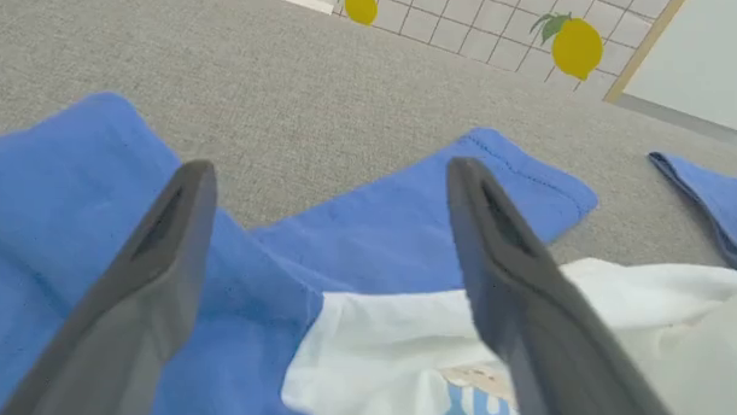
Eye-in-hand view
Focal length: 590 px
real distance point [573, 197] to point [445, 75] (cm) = 13
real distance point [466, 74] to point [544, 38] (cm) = 58
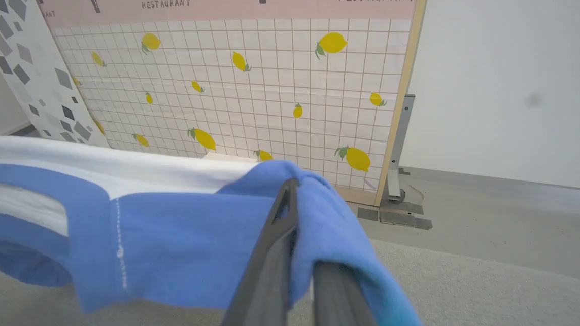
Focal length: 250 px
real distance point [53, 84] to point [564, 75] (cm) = 190
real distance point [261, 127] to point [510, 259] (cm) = 89
